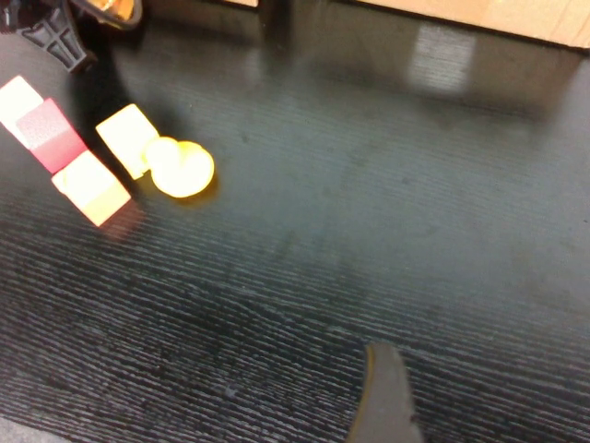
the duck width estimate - 0.051 m
